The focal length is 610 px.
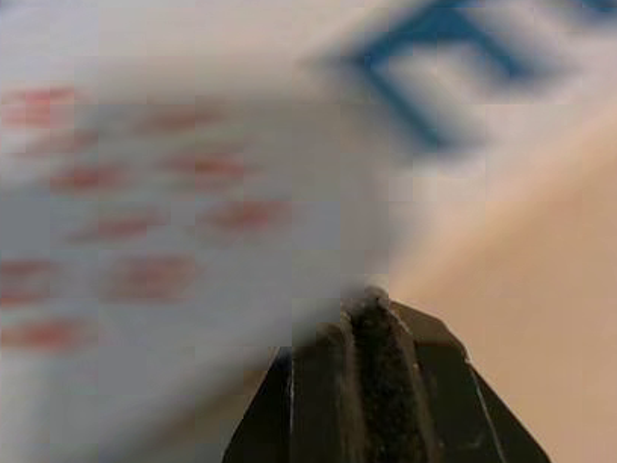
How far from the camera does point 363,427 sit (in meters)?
0.07

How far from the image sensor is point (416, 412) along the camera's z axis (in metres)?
0.06

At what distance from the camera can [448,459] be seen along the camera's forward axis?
0.06 m

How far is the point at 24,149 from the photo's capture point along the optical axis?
10.2cm

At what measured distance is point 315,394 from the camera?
68 millimetres

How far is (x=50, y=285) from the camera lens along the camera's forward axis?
86mm

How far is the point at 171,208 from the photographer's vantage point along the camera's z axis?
9.3cm

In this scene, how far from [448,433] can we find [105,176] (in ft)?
0.21

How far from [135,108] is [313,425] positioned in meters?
0.07

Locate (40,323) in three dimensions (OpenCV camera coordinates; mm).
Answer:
(-37, 13, 83)

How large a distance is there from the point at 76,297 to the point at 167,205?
1.9 centimetres

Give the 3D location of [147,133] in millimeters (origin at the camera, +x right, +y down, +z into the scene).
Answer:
(-27, -16, 102)

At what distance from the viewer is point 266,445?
0.213 ft

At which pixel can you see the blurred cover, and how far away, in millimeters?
(112, 138), 102 millimeters
